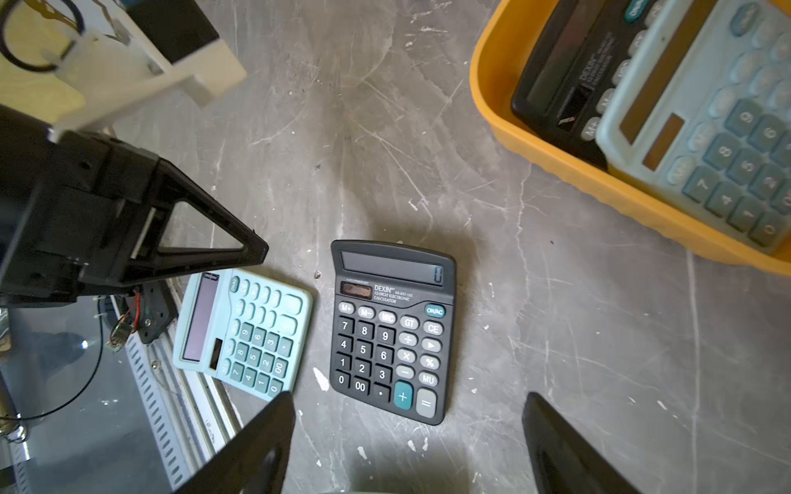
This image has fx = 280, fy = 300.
### To wedge a folded napkin into the gap between the black calculator seen at (x=394, y=280) and the pale blue calculator seen at (x=245, y=314), which side of the black calculator seen at (x=394, y=280) should it go against, from the camera's view: left or right?
left

### When the pale blue calculator seen at (x=245, y=314) is dragged toward the photo's centre, which side of it trails, right or left?
left

